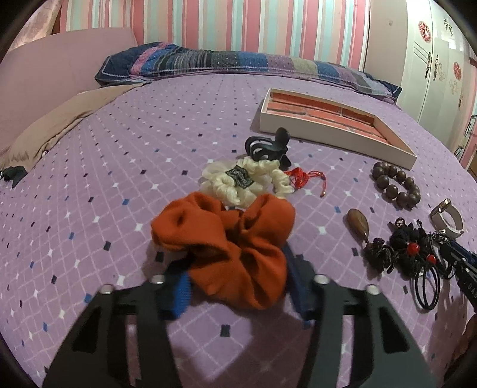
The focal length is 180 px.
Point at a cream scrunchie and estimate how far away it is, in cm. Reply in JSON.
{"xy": [264, 173], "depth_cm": 16.6}
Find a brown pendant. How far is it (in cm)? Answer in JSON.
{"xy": [357, 220], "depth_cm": 14.5}
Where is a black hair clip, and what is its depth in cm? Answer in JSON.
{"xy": [257, 148], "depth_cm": 20.5}
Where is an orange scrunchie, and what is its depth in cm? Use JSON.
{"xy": [239, 266], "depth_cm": 9.4}
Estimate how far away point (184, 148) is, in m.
0.241
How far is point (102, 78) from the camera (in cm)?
75.5
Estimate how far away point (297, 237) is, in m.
0.144
